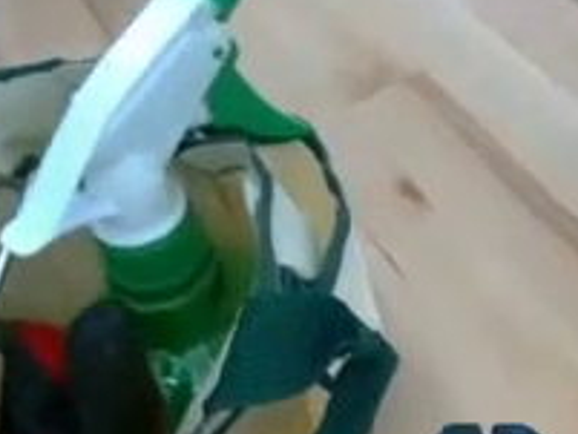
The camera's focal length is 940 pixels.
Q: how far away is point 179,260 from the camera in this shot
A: Around 10.7 inches.
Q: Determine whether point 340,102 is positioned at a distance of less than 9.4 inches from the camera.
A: No.
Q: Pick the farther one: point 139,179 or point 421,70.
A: Point 421,70.
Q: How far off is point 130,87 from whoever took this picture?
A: Around 9.6 inches.
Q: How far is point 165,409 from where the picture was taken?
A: Around 10.8 inches.
